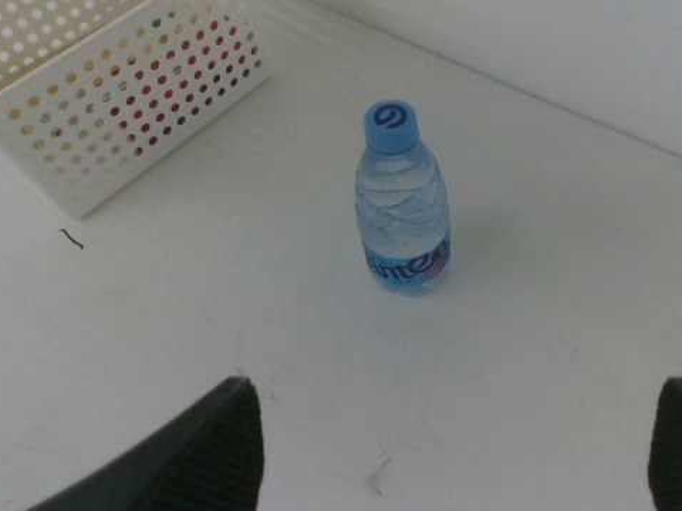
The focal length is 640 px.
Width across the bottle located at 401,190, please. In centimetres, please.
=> About 6.2 cm, judging by the image.
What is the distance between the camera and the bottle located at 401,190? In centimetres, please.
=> Roughly 39.7 cm from the viewpoint.
